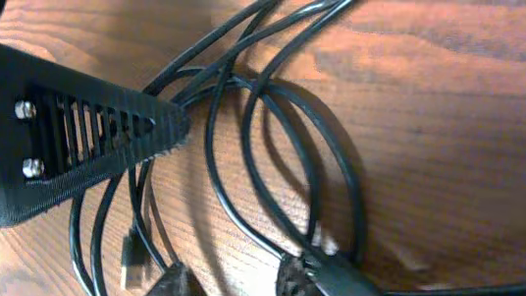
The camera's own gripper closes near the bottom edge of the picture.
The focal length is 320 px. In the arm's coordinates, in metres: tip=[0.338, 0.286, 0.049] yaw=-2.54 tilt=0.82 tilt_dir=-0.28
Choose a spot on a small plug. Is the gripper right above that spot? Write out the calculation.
Small plug: at (133, 261)
Spot straight below the gripper: (295, 273)
Gap right in the picture ≈ -0.103 m
Gap up in the picture ≈ -0.001 m
Picture right, in the arm's axes = (cos(yaw), sin(yaw)) = (cos(-2.54), sin(-2.54)) = (-0.824, -0.566)
Picture up, in the arm's axes = (-sin(yaw), cos(yaw)) = (0.566, -0.824)
Move = gap right * picture right + gap up * picture up = -0.103 * (-0.824, -0.566) + (-0.001) * (0.566, -0.824) = (0.084, 0.059) m
Target = tip + move = (0.338, 0.286) + (0.084, 0.059) = (0.422, 0.345) m
Length of the move = sqrt(0.084^2 + 0.059^2) = 0.103 m
Lined up (within 0.02 m)? 0.103 >= 0.02, so no
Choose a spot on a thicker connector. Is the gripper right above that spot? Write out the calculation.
Thicker connector: at (355, 294)
Spot straight below the gripper: (295, 273)
Gap right in the picture ≈ 0.027 m
Gap up in the picture ≈ -0.005 m
Picture right, in the arm's axes = (cos(yaw), sin(yaw)) = (cos(-2.54), sin(-2.54)) = (-0.824, -0.566)
Picture up, in the arm's axes = (-sin(yaw), cos(yaw)) = (0.566, -0.824)
Move = gap right * picture right + gap up * picture up = 0.027 * (-0.824, -0.566) + (-0.005) * (0.566, -0.824) = (-0.025, -0.011) m
Target = tip + move = (0.338, 0.286) + (-0.025, -0.011) = (0.313, 0.275) m
Length of the move = sqrt((-0.025)^2 + (-0.011)^2) = 0.027 m
Lined up (within 0.02 m)? 0.027 >= 0.02, so no
